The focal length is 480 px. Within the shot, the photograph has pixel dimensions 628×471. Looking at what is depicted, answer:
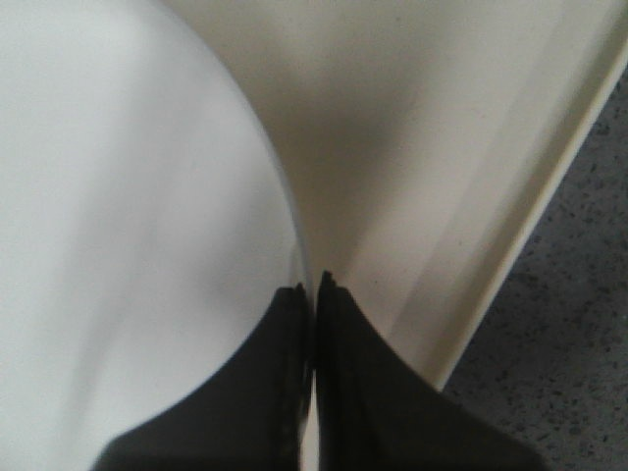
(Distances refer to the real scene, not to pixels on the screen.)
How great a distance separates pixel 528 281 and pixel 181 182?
0.364ft

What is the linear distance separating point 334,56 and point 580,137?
0.248 feet

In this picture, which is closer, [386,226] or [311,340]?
[311,340]

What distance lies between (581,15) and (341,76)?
0.069 meters

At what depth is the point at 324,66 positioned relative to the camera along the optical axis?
150mm

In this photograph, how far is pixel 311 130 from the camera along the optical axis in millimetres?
152

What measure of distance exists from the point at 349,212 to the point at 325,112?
3.2 cm

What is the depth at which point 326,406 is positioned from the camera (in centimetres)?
9.7

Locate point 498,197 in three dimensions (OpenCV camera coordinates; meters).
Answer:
(0.054, -0.005, 0.142)

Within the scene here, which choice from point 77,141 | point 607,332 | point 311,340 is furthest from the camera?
point 77,141

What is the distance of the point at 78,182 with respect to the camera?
0.165 meters

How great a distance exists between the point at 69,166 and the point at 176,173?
0.040 metres

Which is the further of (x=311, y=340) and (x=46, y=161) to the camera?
(x=46, y=161)

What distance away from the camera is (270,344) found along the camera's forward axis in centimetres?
9.0

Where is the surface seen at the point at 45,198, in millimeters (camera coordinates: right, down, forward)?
(-92, -5, 167)

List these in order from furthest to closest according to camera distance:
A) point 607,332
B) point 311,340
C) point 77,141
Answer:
point 77,141
point 607,332
point 311,340

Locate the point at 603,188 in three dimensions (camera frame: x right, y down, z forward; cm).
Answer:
(8.2, -0.7, 13.8)

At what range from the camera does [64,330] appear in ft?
0.551

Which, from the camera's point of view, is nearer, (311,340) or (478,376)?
(311,340)

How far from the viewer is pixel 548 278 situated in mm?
142

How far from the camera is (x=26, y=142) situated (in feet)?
0.540

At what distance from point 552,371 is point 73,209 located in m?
0.162

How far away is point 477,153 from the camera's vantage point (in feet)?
0.469
